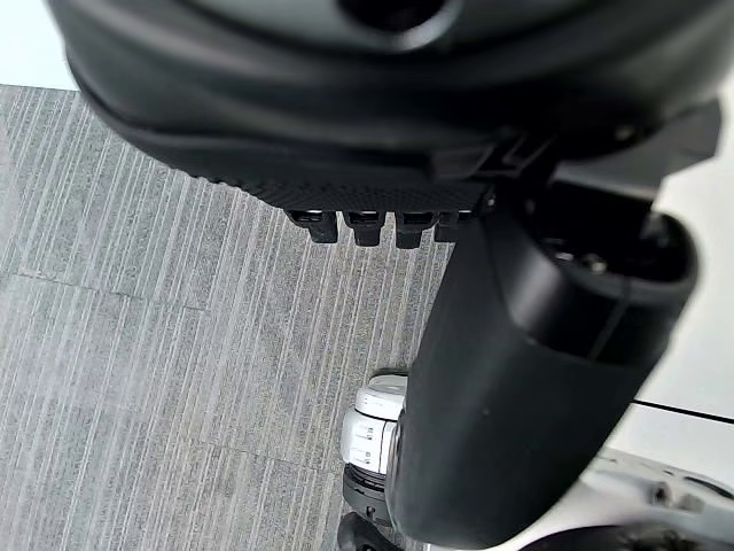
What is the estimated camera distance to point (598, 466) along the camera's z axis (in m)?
0.118

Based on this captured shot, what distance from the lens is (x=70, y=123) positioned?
28.87 inches

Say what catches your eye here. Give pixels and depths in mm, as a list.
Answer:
- floor (137,346): 653 mm

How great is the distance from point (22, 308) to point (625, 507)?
0.975 metres

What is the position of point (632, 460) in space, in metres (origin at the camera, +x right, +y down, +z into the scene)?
(0.091, 0.060, 0.125)

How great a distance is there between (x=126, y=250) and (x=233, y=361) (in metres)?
0.310

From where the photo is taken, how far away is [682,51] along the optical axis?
1.63 inches

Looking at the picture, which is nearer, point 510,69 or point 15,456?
point 510,69

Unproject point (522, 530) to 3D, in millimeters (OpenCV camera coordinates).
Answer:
(30, 50, 74)

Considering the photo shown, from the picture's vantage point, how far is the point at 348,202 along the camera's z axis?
3.10 inches

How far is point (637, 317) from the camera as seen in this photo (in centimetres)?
4.7

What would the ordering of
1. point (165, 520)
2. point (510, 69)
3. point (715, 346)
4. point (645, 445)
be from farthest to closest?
point (165, 520) → point (645, 445) → point (715, 346) → point (510, 69)

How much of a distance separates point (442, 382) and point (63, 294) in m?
0.878

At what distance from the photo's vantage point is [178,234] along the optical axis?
0.678 metres

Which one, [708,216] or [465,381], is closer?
[465,381]

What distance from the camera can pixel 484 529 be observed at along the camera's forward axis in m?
0.075

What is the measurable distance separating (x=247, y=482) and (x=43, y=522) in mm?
409

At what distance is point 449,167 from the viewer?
2.15 inches
